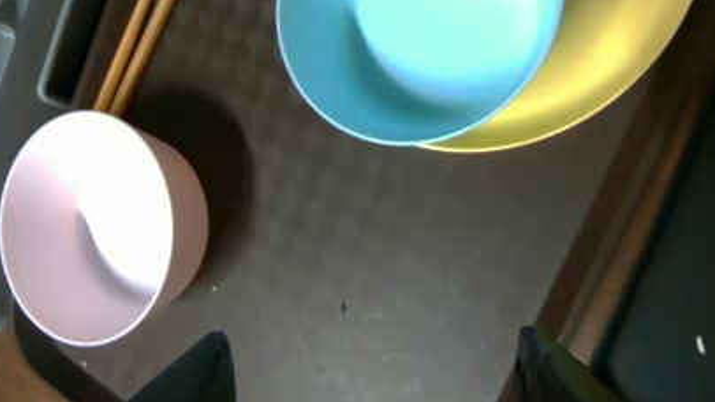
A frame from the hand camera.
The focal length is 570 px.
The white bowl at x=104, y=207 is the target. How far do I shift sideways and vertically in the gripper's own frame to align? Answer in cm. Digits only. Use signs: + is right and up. [-15.6, -9.1]
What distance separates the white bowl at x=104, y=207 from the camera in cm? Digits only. 34.1
